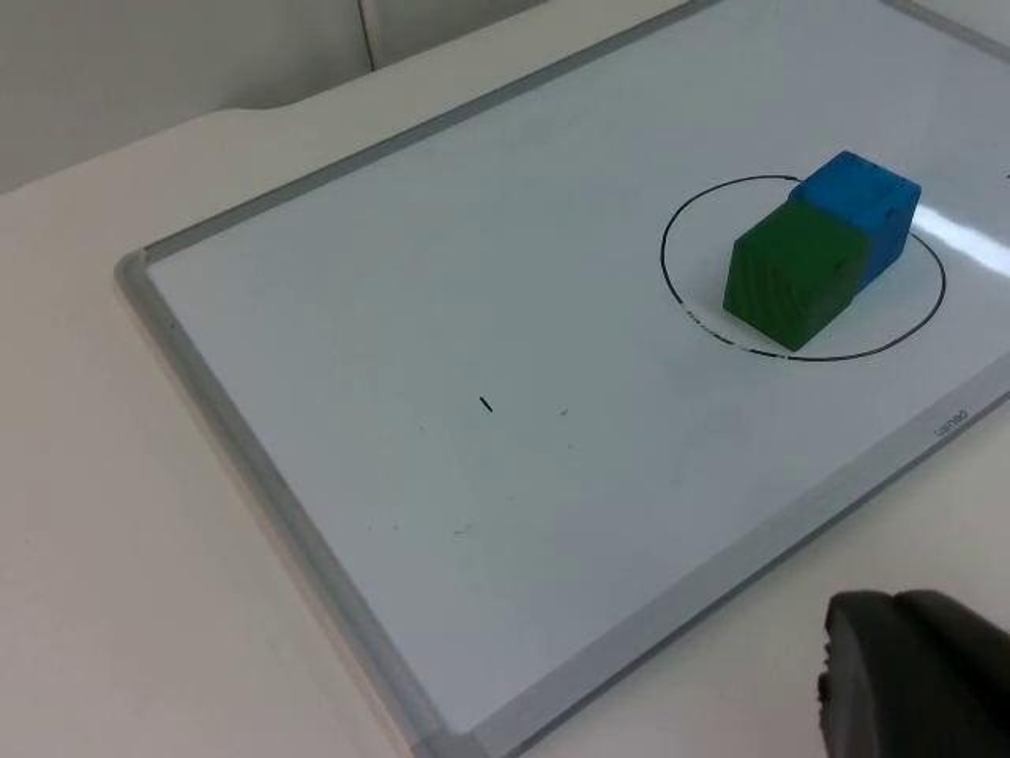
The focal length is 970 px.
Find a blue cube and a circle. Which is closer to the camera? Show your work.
Blue cube: pixel (860, 207), depth ≈ 50.4 cm
Circle: pixel (669, 261), depth ≈ 56.5 cm
Depths: 50.4 < 56.5
Closer: blue cube
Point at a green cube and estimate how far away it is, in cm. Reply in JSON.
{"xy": [793, 277], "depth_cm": 48.2}
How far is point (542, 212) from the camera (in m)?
0.603
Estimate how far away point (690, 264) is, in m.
0.562
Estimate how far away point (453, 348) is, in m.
0.533
